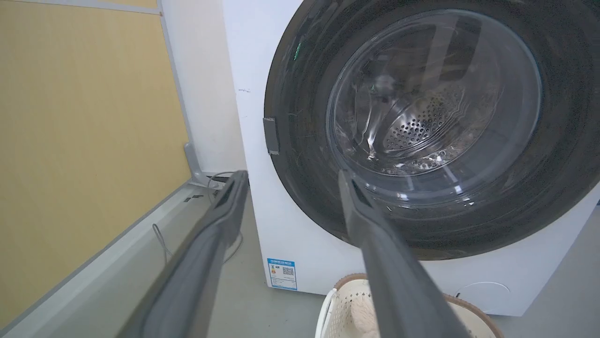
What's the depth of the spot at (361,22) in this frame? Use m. 0.300 m.
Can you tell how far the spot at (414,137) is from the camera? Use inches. 16.4 in.
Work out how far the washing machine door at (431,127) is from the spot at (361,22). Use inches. 8.8 in.
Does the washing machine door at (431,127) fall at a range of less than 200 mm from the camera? No.
